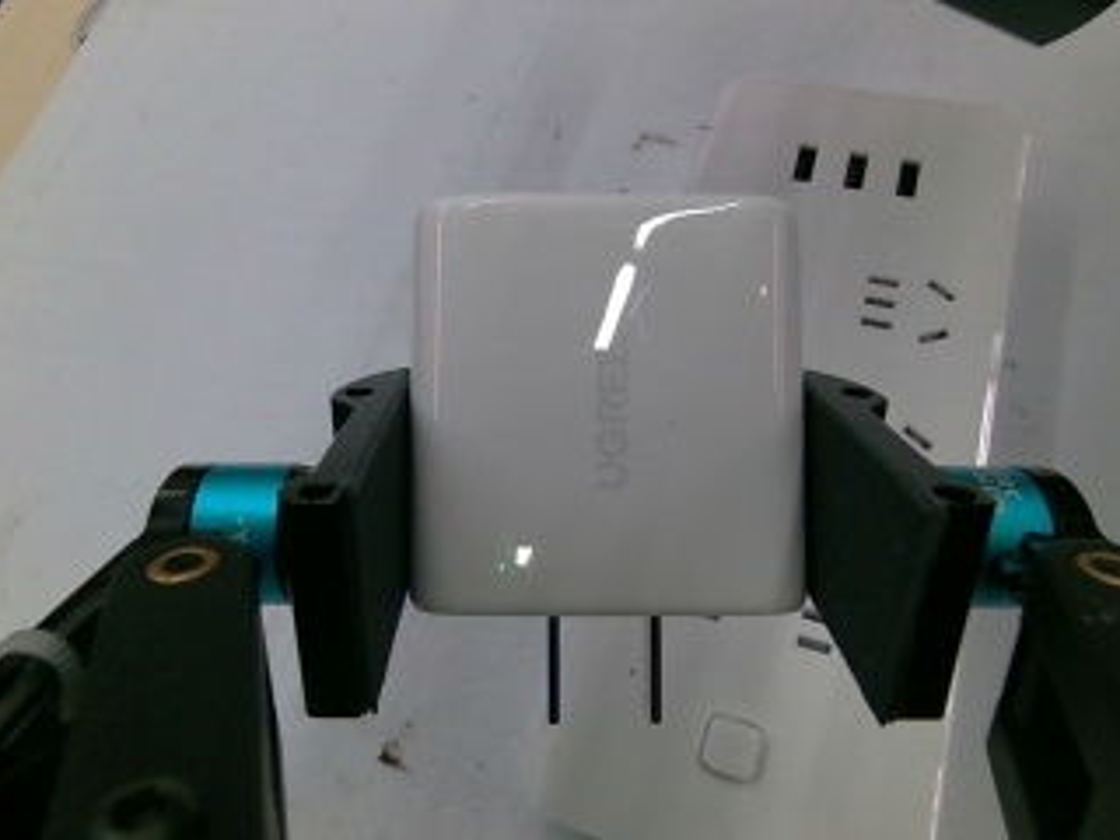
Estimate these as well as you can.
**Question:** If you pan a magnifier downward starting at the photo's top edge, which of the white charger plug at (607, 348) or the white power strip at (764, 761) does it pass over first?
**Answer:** The white charger plug.

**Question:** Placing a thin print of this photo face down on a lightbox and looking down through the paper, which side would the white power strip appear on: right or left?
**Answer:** Left.

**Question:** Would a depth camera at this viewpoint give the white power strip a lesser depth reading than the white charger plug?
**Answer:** No.

